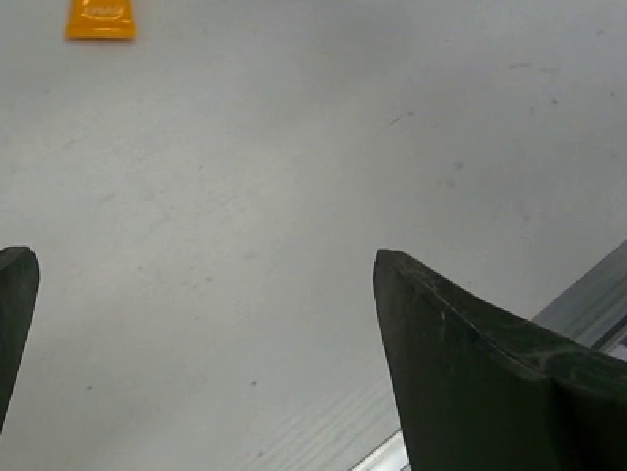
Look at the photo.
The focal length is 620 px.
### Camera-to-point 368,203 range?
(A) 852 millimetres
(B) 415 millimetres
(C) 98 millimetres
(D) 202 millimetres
(B) 415 millimetres

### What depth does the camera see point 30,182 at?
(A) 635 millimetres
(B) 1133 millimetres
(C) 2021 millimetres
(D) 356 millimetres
(D) 356 millimetres

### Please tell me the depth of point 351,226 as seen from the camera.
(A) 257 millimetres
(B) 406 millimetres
(B) 406 millimetres

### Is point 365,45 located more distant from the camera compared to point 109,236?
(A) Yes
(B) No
(A) Yes

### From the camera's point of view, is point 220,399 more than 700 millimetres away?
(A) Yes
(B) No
(B) No

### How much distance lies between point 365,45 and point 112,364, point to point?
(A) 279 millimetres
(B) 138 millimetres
(A) 279 millimetres

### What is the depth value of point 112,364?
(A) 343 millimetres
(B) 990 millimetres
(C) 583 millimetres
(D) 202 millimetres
(A) 343 millimetres

